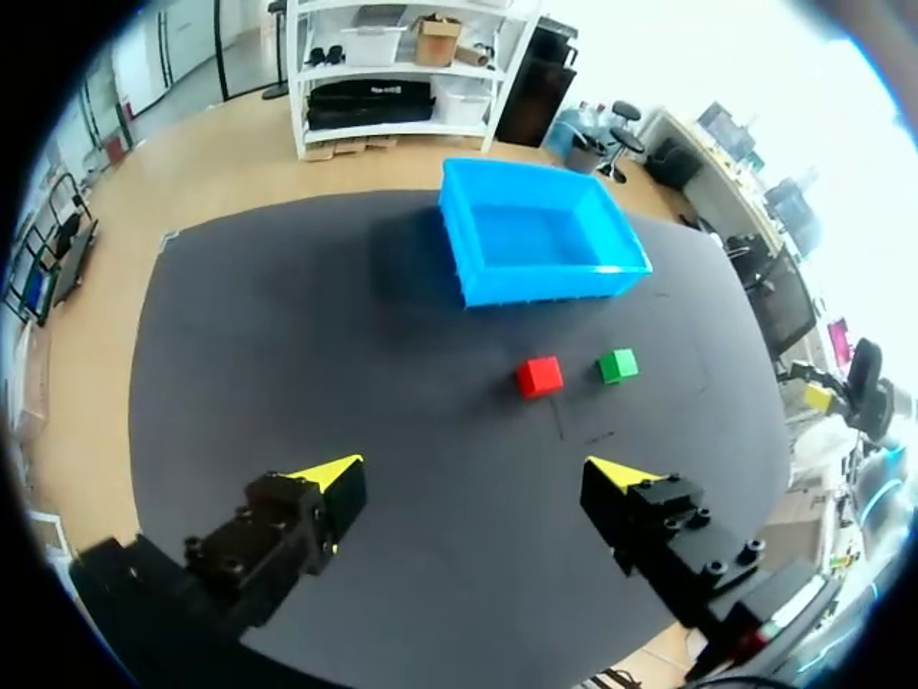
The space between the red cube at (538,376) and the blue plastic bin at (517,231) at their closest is 64 mm.
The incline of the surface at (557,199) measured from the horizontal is 85°.
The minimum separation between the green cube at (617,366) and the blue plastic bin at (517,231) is 70 mm.
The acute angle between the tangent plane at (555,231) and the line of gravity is 88°.
